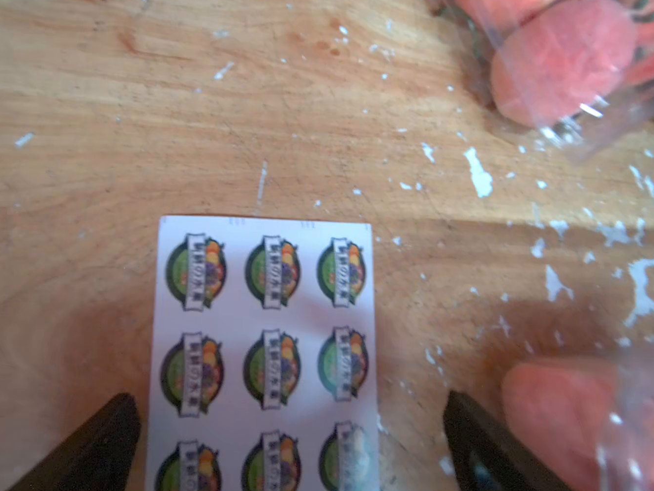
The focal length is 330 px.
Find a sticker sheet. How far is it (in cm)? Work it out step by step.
Position in the image: (262, 451)
Endpoints: (151, 372), (375, 372)
Size in pixels = 375 - 151 = 224 px
Actual size: about 7.4 cm
Depth = focal length * actual size / size in pixels = 330 * 7.4 / 224 = 10.9 cm
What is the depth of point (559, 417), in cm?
10.4
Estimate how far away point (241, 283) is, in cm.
11.0
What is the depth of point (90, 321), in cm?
9.9
